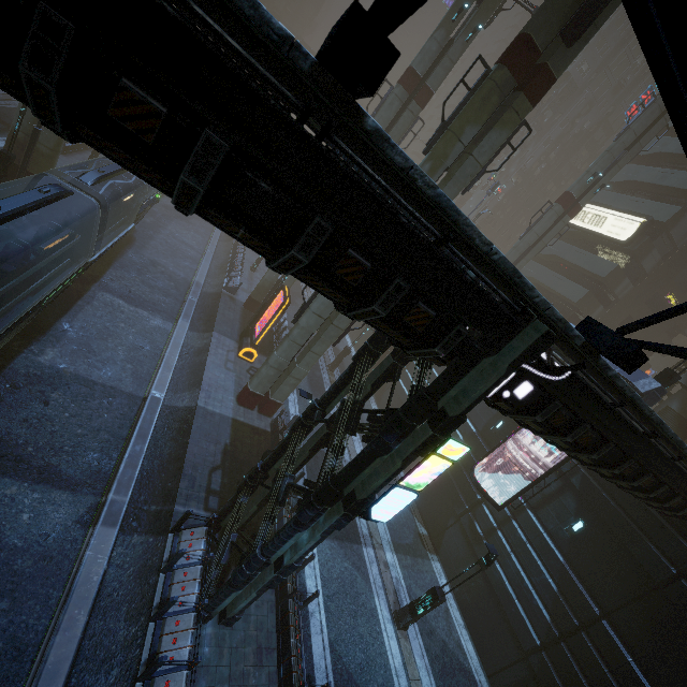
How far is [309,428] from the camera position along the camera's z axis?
10109 millimetres

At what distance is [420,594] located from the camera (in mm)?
16297

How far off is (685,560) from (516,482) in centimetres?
650

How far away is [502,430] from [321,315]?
41.1ft

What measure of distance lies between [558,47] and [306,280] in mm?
14458

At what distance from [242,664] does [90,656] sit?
390 cm

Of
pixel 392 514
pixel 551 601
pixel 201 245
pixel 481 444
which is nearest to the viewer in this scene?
pixel 392 514

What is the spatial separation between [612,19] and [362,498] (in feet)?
225

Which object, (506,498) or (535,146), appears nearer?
(506,498)

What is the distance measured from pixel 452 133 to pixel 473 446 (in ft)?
53.4

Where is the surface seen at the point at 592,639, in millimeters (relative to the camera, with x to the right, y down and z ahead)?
(9450, 11246, 13062)

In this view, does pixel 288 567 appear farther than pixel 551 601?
No

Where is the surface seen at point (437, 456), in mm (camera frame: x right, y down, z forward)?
(2157, 2600, 7887)

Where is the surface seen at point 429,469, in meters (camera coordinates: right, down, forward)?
(2.04, 2.98, 8.11)

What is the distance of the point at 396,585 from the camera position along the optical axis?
15781 millimetres

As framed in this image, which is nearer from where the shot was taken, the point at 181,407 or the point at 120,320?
the point at 181,407

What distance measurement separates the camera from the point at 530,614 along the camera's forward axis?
1478cm

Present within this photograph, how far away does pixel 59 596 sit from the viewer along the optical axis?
30.5 feet

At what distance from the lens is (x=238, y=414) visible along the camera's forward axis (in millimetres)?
17469

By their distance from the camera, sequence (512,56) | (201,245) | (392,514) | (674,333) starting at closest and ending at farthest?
1. (392,514)
2. (512,56)
3. (201,245)
4. (674,333)

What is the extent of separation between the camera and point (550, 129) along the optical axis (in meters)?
49.4

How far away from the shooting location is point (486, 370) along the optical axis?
6809 millimetres

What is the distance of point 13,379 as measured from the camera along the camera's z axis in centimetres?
1276
